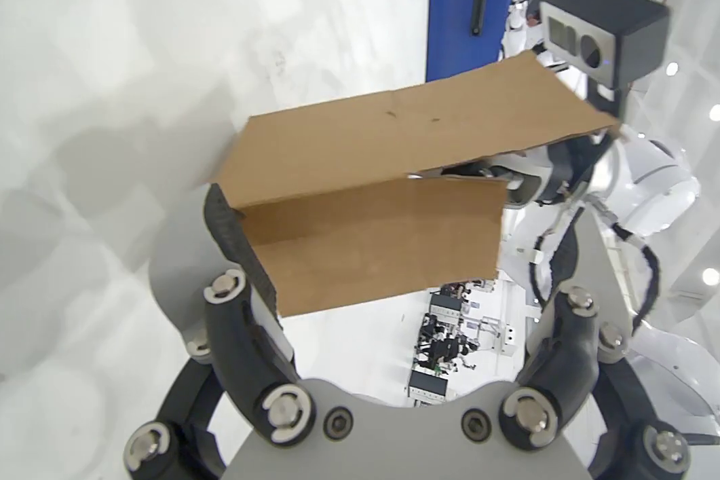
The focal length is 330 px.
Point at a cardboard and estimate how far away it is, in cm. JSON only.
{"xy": [337, 223], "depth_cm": 13.8}
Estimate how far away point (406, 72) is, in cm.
48.2
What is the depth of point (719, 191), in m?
4.880
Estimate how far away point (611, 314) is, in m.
0.083
